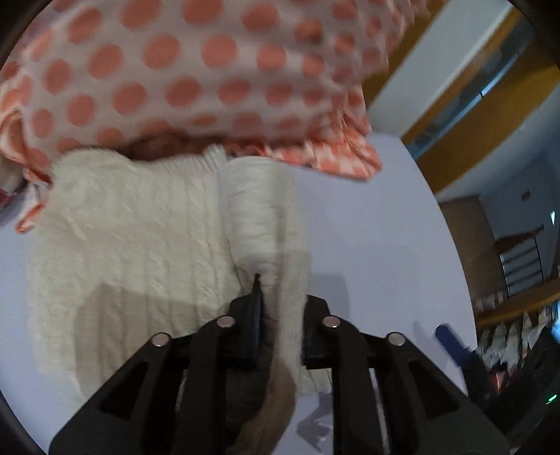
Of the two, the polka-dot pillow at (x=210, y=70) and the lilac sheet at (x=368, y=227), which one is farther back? the lilac sheet
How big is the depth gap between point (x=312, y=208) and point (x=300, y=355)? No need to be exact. 16 centimetres
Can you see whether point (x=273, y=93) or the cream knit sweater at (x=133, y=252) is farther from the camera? point (x=273, y=93)
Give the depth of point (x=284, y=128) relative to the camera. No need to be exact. 22 centimetres
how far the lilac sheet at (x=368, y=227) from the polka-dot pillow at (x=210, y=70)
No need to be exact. 24 centimetres
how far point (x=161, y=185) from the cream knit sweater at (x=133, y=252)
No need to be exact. 6 centimetres
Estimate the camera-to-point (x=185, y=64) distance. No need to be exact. 11 centimetres
